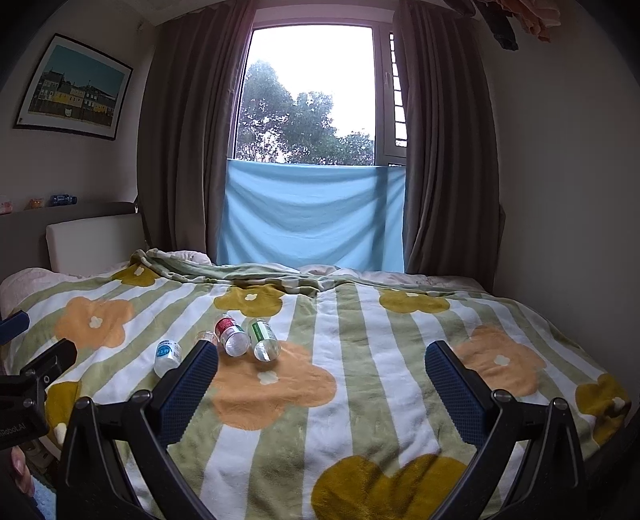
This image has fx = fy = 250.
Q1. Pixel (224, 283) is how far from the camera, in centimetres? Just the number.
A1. 93.3

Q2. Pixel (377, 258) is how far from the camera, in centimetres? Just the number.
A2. 141.6

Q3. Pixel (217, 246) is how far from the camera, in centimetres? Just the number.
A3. 132.9

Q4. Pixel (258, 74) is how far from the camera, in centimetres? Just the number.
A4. 115.3

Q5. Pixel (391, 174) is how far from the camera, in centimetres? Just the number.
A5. 129.2

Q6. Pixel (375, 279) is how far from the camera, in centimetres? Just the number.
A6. 108.7

